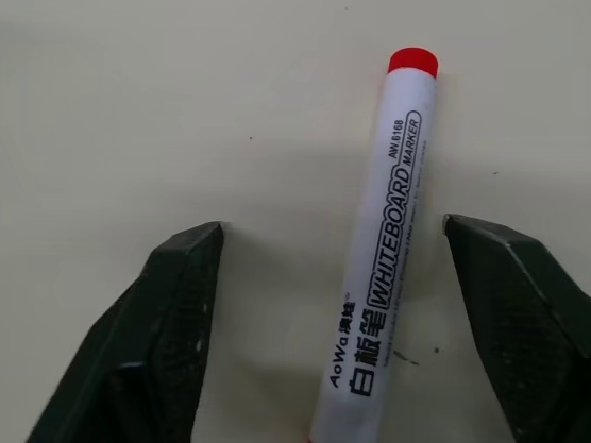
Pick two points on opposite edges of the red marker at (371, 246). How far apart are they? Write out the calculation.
True span ≈ 1.3 cm
Edges: (352, 242), (405, 253)
Span in pixels = √((405 − 352)² + (253 − 242)²) = 54 px
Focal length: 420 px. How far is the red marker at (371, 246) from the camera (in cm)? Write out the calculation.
Distance from the camera = focal length × true span ÷ span in pixels = 420 × 1.3 ÷ 54 = 10.1 cm
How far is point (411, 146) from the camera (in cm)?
10.5
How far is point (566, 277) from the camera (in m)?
0.07
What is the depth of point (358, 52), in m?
0.12
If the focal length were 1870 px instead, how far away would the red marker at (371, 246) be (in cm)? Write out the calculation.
Distance from the camera = focal length × true span ÷ span in pixels = 1870 × 1.3 ÷ 54 = 45.0 cm
